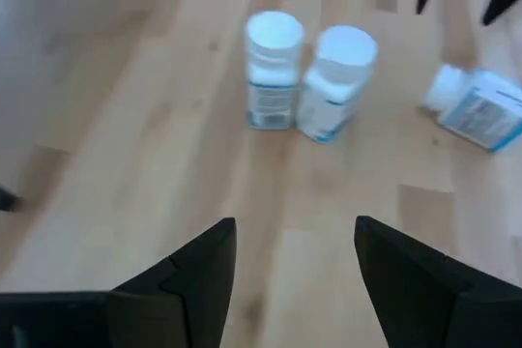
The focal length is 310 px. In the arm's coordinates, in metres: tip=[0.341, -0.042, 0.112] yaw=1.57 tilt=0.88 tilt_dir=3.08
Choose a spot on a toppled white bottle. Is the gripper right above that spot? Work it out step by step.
Toppled white bottle: at (492, 111)
Where the gripper would land: (269, 293)
Gap right in the image ≈ 0.174 m
Gap up in the image ≈ 0.131 m
Image right, in the arm's axes = (cos(yaw), sin(yaw)) = (cos(1.57), sin(1.57)) = (0.001, 1.000)
Image up, in the arm's axes = (-sin(yaw), cos(yaw)) = (-1.000, 0.001)
Move = gap right · image right + gap up · image up = 0.174 · (0.001, 1.000) + 0.131 · (-1.000, 0.001) = (-0.131, 0.174) m
Target = tip + move = (0.341, -0.042) + (-0.131, 0.174) = (0.210, 0.132) m
Length of the move = √((-0.131)² + 0.174²) = 0.218 m
Lined up (within 0.02 m)? 0.218 ≥ 0.02, so no
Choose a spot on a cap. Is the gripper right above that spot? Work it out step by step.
Cap: at (448, 85)
Where the gripper would land: (269, 293)
Gap right in the image ≈ 0.148 m
Gap up in the image ≈ 0.162 m
Image right, in the arm's axes = (cos(yaw), sin(yaw)) = (cos(1.57), sin(1.57)) = (0.001, 1.000)
Image up, in the arm's axes = (-sin(yaw), cos(yaw)) = (-1.000, 0.001)
Move = gap right · image right + gap up · image up = 0.148 · (0.001, 1.000) + 0.162 · (-1.000, 0.001) = (-0.162, 0.148) m
Target = tip + move = (0.341, -0.042) + (-0.162, 0.148) = (0.179, 0.106) m
Length of the move = √((-0.162)² + 0.148²) = 0.219 m
Lined up (within 0.02 m)? 0.219 ≥ 0.02, so no
